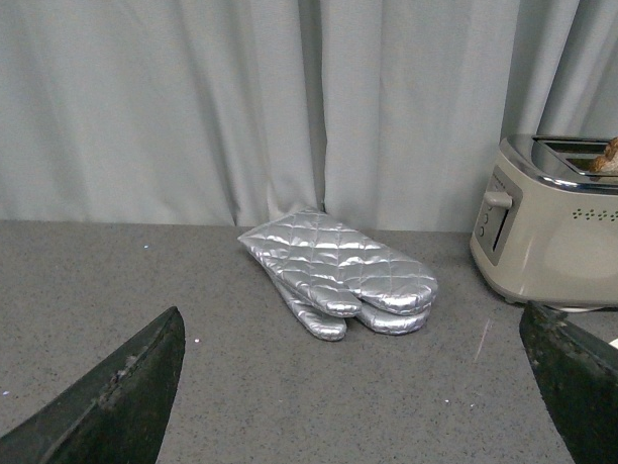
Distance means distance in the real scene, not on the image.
Distance from the spot at (503,86) to the spot at (596,60)?
Answer: approx. 12.4 cm
Distance from the spot at (8,270) to the spot at (528,144)?
Answer: approx. 73.4 cm
Distance from the spot at (569,112) to the spot at (221,316)?
Answer: approx. 56.6 cm
Distance of the spot at (8,270) from the lens?
Answer: approx. 56.1 cm
Check: the spot at (221,316) nearer than 20 cm to camera?
Answer: no
